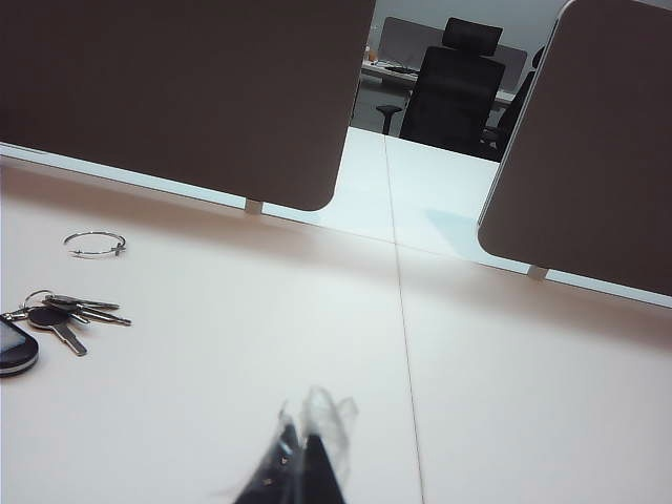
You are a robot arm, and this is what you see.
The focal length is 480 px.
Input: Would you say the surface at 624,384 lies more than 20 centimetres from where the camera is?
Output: Yes.
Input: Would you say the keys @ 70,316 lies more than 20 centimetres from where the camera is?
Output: Yes.
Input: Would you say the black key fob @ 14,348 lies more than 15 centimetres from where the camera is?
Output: Yes.
